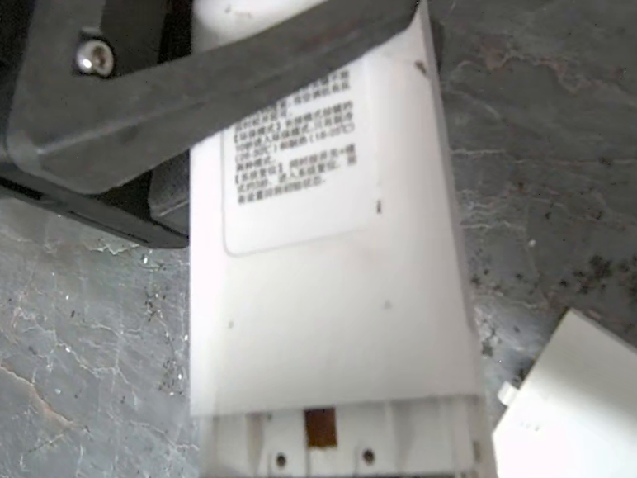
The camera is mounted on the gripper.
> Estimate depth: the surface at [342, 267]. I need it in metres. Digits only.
0.096
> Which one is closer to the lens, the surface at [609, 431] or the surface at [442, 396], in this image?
surface at [442, 396]
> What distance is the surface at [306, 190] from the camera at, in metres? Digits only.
0.101
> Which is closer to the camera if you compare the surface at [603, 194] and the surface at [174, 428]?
surface at [603, 194]
